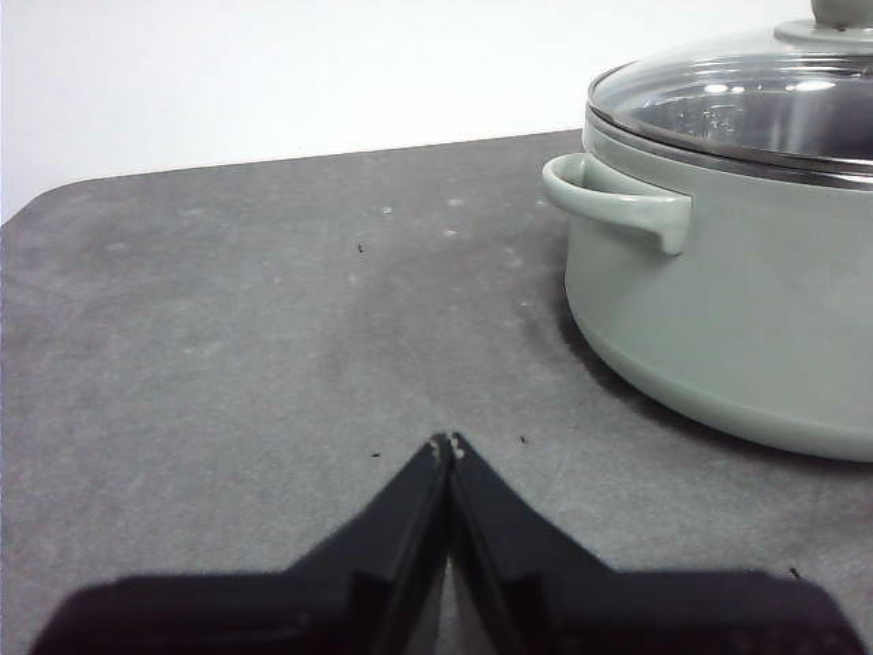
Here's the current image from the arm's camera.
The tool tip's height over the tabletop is 122 mm.
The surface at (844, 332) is 82 mm above the tabletop.
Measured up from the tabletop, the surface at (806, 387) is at 55 mm.
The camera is 216 mm above the tabletop.
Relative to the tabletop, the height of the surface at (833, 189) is 134 mm.
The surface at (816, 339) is 77 mm above the tabletop.
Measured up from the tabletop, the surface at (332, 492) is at 0 mm.
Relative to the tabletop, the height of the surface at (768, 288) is 94 mm.
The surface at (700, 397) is 33 mm above the tabletop.
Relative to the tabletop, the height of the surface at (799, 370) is 62 mm.
